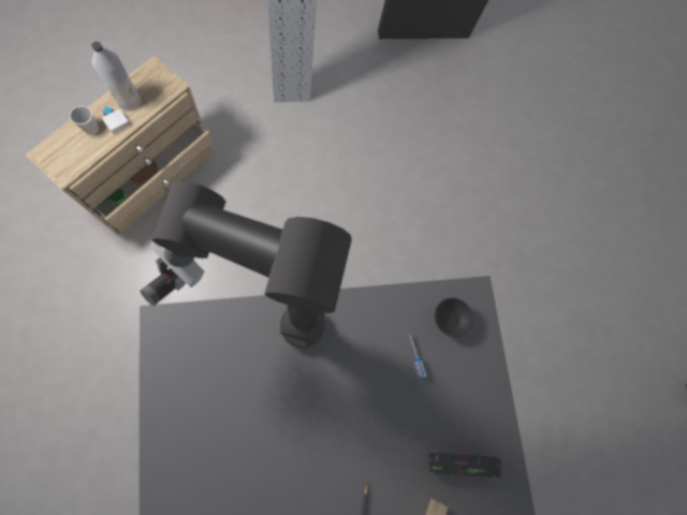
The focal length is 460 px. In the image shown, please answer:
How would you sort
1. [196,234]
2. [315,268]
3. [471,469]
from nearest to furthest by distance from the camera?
[315,268], [196,234], [471,469]

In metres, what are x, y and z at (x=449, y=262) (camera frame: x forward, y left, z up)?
(2.334, -0.541, -0.025)

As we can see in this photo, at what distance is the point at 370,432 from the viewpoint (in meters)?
1.198

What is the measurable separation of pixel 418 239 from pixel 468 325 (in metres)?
1.108

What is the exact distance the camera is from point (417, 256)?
2322 millimetres

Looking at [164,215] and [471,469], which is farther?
[471,469]

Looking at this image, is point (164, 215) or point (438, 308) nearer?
point (164, 215)

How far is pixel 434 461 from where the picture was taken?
116.1 cm

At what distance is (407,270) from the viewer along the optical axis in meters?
2.298

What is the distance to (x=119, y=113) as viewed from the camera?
1716mm

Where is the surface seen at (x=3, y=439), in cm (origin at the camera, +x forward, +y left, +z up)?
(191.2, 142.5, -76.3)

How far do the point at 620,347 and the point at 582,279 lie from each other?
0.383 metres

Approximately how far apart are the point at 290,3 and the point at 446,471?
1753 mm

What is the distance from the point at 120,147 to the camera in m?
1.734

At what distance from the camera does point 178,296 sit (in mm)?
2140

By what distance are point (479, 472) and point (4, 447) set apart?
1.926 m

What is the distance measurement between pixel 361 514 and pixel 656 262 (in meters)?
2.204

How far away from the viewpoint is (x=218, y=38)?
2.518m

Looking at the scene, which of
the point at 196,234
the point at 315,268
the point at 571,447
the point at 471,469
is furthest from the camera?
the point at 571,447

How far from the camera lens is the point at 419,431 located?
1.213 m

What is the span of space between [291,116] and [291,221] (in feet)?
6.617

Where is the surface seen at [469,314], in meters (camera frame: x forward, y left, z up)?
(1.283, -0.355, -0.162)

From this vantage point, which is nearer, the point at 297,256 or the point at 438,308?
the point at 297,256
